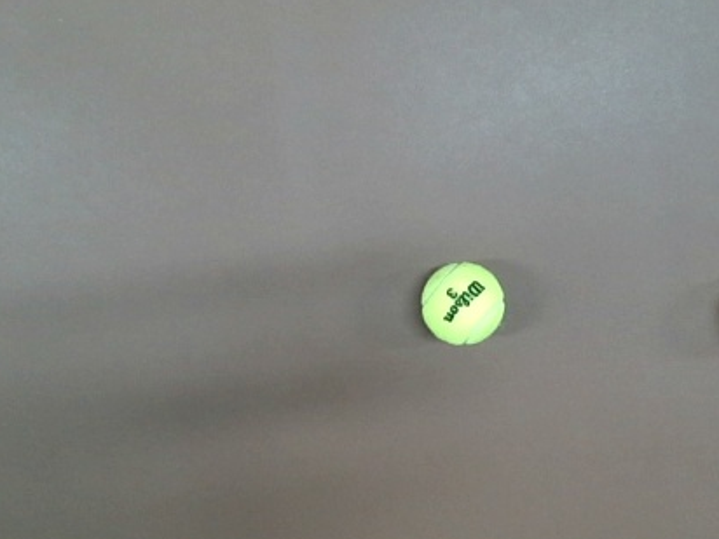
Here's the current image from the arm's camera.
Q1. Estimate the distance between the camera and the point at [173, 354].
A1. 24.6in, roughly.

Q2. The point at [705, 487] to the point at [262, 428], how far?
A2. My estimate is 16.3in.

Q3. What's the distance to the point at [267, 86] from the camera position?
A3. The point at [267, 86] sits about 22.7in away.

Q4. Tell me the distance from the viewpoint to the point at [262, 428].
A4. The point at [262, 428] sits about 24.6in away.

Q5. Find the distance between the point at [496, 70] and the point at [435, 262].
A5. 6.5in

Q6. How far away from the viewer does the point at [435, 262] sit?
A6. I'd estimate 23.0in.

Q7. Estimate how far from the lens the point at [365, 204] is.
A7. About 23.0in from the camera.

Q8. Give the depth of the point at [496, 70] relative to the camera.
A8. 21.8in from the camera.

